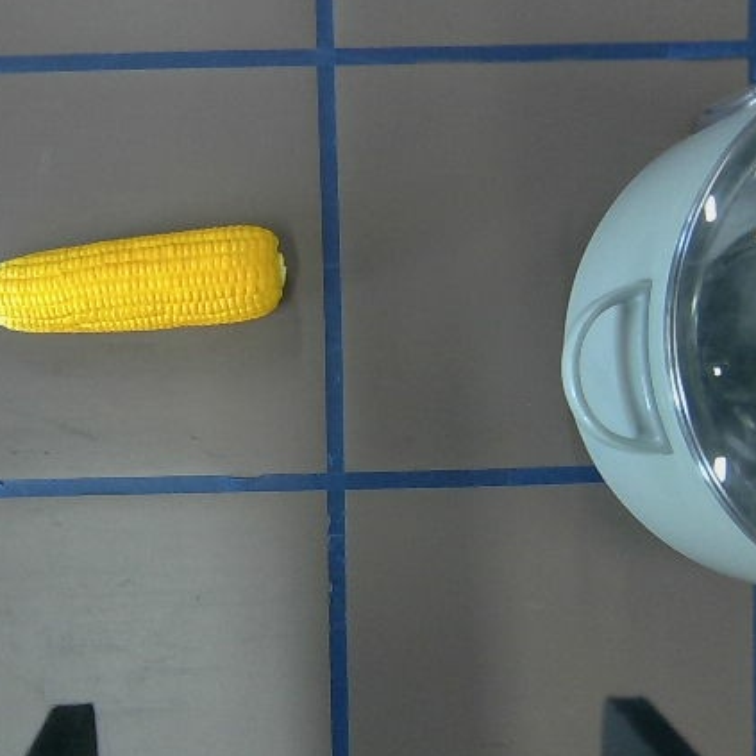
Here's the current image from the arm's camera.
Q1. If the camera were rotated 180 degrees about its viewing axis, would the corn appear to the right of the gripper?
A1. yes

Q2. To look directly at the pot near 660,290, should a person facing the camera head-on turn left or right?
A2. left

